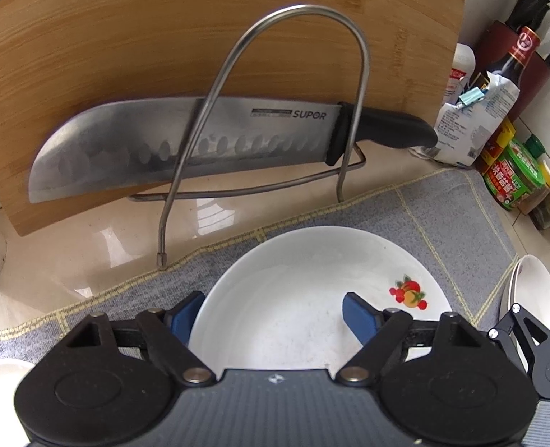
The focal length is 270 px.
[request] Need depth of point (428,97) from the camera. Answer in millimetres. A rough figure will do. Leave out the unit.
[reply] 197
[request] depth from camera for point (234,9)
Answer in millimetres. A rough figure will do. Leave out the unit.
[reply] 90
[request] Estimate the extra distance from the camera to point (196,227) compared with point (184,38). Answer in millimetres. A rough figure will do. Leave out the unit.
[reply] 92
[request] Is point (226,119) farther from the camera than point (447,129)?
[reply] No.
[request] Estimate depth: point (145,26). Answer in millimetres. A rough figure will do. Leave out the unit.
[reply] 77
